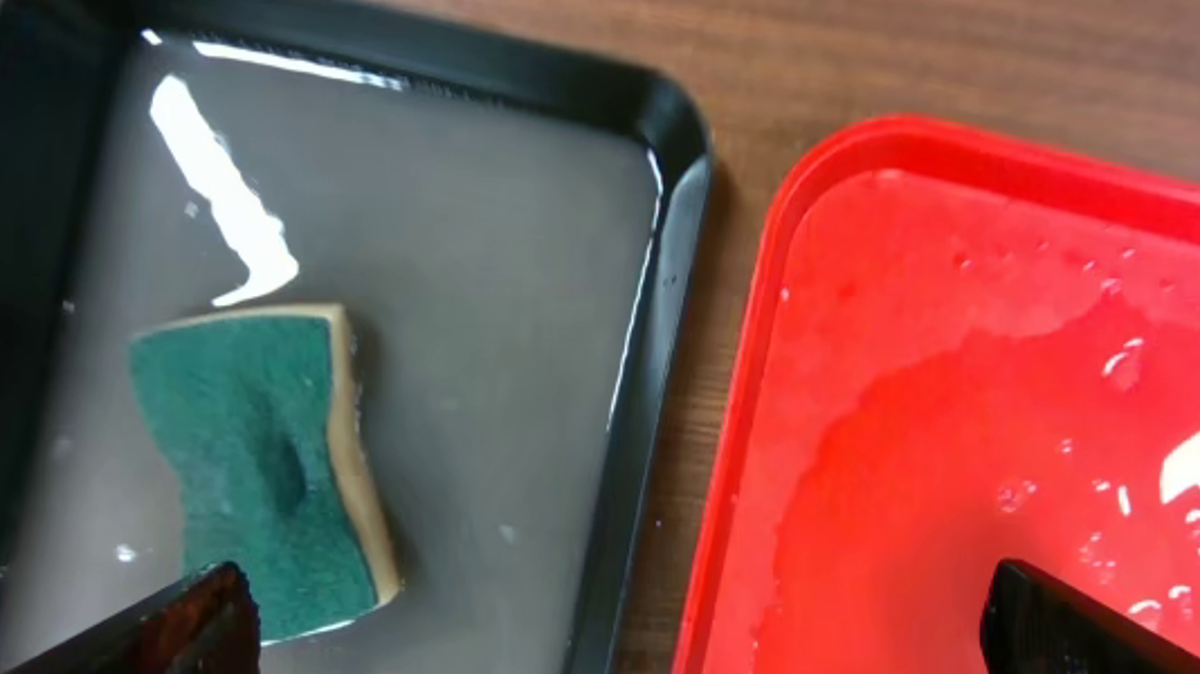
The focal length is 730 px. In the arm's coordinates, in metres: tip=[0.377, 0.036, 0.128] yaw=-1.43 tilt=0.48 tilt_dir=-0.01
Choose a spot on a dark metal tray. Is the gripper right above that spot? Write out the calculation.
Dark metal tray: pixel (473, 162)
Going straight down, the gripper lands at: (583, 457)
Gap right in the picture ≈ -0.036 m
Gap up in the picture ≈ 0.092 m
Picture right, in the arm's axes = (cos(yaw), sin(yaw)) = (cos(-1.43), sin(-1.43)) = (0.140, -0.990)
Picture up, in the arm's axes = (-sin(yaw), cos(yaw)) = (0.990, 0.140)
Move = gap right × picture right + gap up × picture up = -0.036 × (0.140, -0.990) + 0.092 × (0.990, 0.140) = (0.086, 0.049) m
New position = tip + move = (0.377, 0.036) + (0.086, 0.049) = (0.463, 0.085) m
Distance to move = √(0.086² + 0.049²) = 0.099 m
Lined up (within 0.02 m)? 0.099 ≥ 0.02, so no
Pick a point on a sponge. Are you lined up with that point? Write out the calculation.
Sponge: pixel (243, 385)
Going straight down, the gripper lands at: (583, 457)
Gap right in the picture ≈ -0.092 m
Gap up in the picture ≈ 0.023 m
Picture right, in the arm's axes = (cos(yaw), sin(yaw)) = (cos(-1.43), sin(-1.43)) = (0.140, -0.990)
Picture up, in the arm's axes = (-sin(yaw), cos(yaw)) = (0.990, 0.140)
Move = gap right × picture right + gap up × picture up = -0.092 × (0.140, -0.990) + 0.023 × (0.990, 0.140) = (0.010, 0.094) m
New position = tip + move = (0.377, 0.036) + (0.010, 0.094) = (0.387, 0.130) m
Distance to move = √(0.010² + 0.094²) = 0.095 m
Lined up (within 0.02 m)? 0.095 ≥ 0.02, so no
